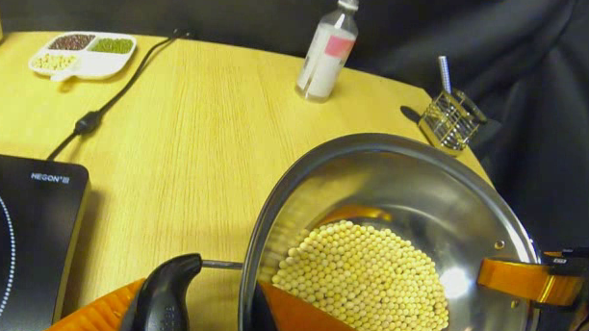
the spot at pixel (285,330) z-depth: 9 cm
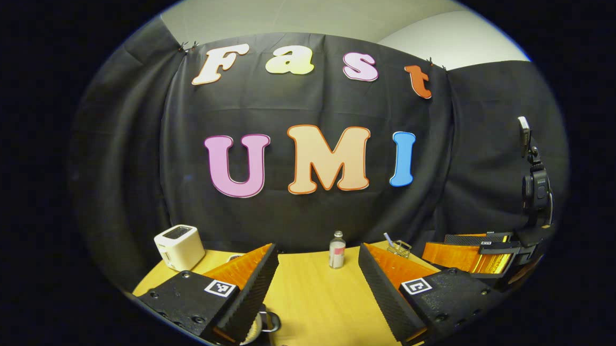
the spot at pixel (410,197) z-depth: 70 cm
